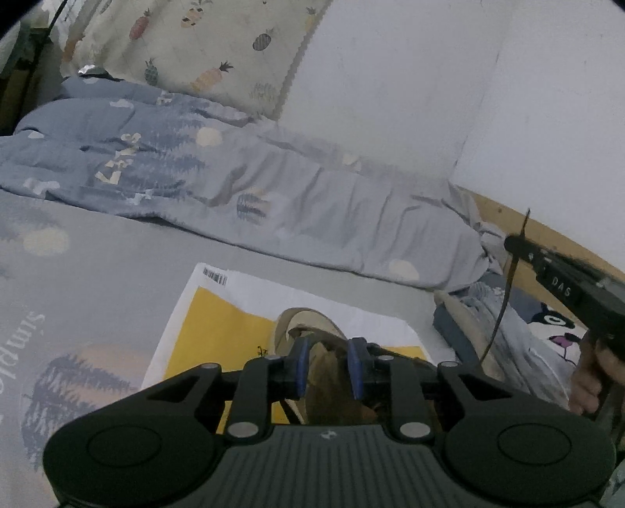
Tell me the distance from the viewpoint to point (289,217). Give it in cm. About 72.5 centimeters.
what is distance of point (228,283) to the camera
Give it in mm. About 355 millimeters.
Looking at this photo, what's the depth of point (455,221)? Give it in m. About 0.992 meters.
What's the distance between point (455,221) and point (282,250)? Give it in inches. About 27.8 inches.
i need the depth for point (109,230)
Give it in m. About 0.349 meters.
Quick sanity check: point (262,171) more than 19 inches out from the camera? Yes.
